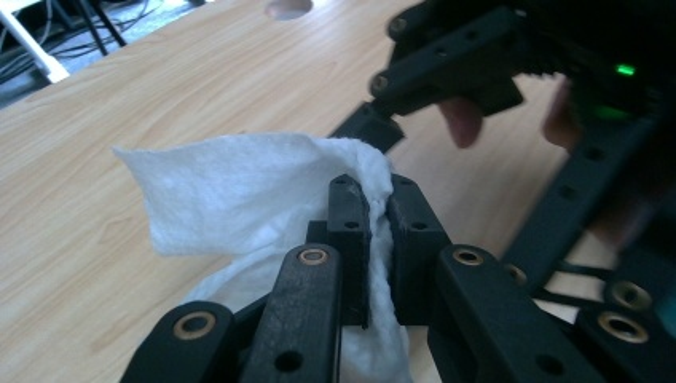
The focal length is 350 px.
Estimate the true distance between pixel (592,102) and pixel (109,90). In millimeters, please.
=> 337 millimeters.
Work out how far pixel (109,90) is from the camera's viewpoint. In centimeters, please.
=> 29.2 centimeters.
